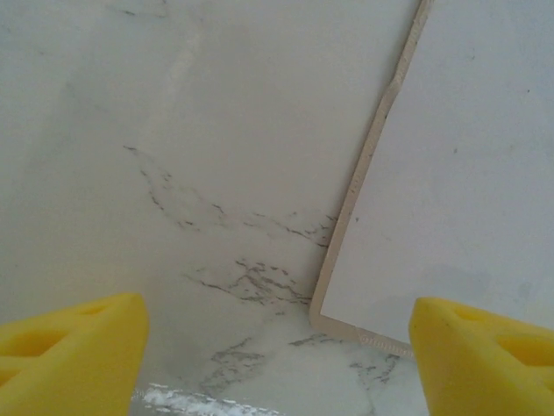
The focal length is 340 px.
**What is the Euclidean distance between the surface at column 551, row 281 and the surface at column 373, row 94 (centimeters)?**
Approximately 14 cm.

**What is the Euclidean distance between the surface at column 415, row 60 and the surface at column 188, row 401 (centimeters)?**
Approximately 15 cm.

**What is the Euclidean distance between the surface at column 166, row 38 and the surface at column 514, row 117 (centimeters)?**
Approximately 16 cm.

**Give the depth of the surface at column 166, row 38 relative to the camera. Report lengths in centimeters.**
10 cm from the camera.

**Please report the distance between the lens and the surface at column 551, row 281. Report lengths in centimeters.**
The depth is 18 cm.

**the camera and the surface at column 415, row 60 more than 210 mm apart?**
no

